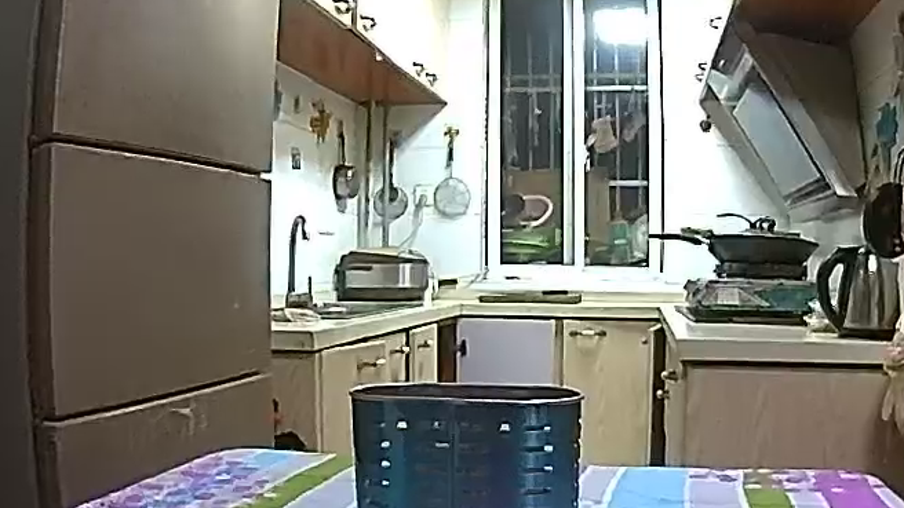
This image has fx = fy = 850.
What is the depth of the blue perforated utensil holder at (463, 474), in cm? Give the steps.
Physical size ≈ 14.2 cm
Opposite edges: (358, 495), (577, 500)
Apparent size = sqrt((577 - 358)^2 + (500 - 495)^2) = 219 px
Depth = focal length * physical size / apparent size = 850 * 14.2 / 219 = 55.1 cm
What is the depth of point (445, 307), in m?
3.092
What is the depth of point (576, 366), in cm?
321.2
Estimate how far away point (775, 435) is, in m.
1.723
